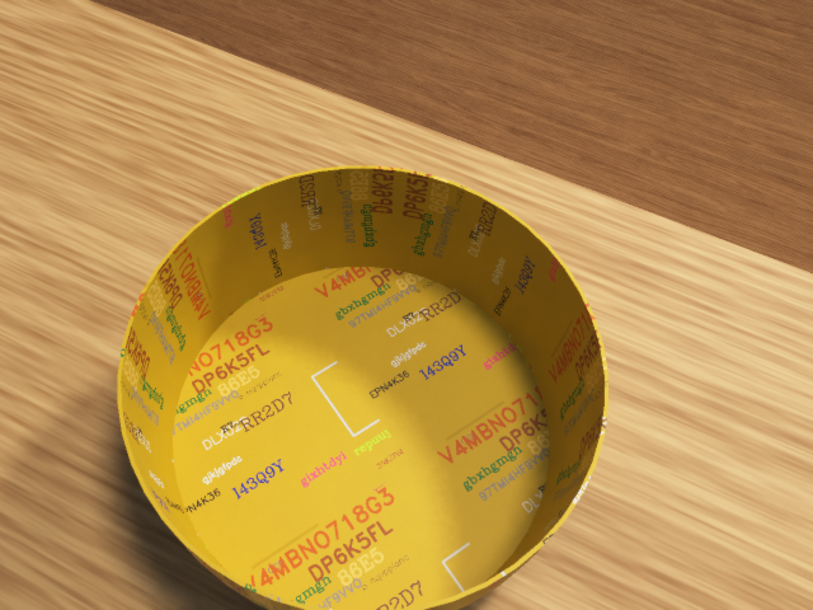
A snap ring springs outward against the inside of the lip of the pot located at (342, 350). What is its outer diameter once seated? 0.19 metres
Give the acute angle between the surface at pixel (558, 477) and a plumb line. 8 degrees
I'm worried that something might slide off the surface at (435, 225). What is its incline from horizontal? 87 degrees
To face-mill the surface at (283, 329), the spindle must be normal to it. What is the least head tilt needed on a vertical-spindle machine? 0 degrees
